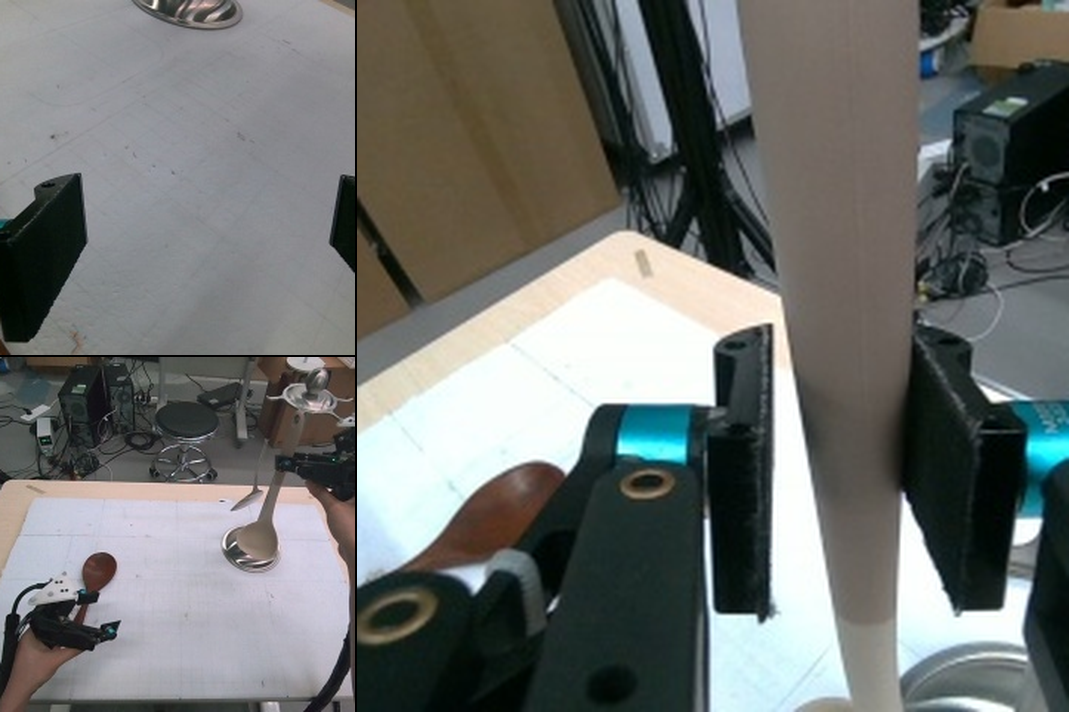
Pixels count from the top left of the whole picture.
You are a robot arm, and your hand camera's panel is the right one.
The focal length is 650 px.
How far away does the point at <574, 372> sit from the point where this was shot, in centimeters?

62.8 cm.

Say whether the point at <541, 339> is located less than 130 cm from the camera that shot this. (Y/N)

Y.

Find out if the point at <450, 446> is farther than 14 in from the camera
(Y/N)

Y.

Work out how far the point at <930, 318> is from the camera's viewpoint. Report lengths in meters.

1.553 m.

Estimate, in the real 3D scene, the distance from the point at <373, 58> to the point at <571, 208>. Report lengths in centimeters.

70.8 cm.

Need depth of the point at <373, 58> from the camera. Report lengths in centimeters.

175.8 cm.

